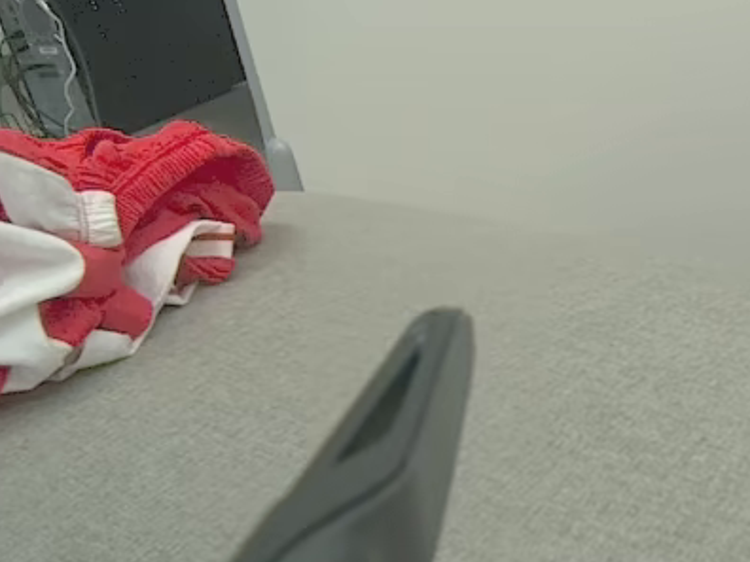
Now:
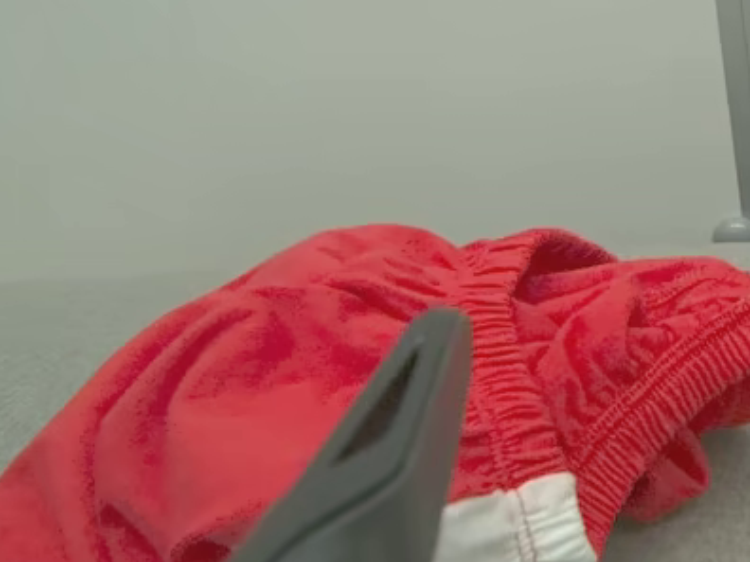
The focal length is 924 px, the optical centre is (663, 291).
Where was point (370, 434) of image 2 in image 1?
on the gripper
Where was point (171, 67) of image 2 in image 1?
[602, 4]
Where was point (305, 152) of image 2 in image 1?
[716, 117]
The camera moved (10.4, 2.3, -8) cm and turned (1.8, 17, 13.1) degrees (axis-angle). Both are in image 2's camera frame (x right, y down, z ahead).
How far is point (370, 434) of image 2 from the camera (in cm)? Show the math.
Same point in image 1: it moves with the camera, so can't triangulate
Depth by eye ≈ 8.8 cm
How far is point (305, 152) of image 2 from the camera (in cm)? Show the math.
Same point in image 1: (716, 117)
Lens distortion: small
With the camera's turn undone = (716, 117) rotated by (-1.8, -17, -13.1) degrees = (401, 166)
Parallax in x = 401 - 305 = 96 px
Pixels from centre = 401 - 663 = -262 px
Depth = (focal length · move right - pixels from centre · move ahead) / parallax = (924 · 10.4 - (-262) · (-8)) / 96 = (9609.6 - 2096) / 96 = 7513.6 / 96 = 78.3 cm
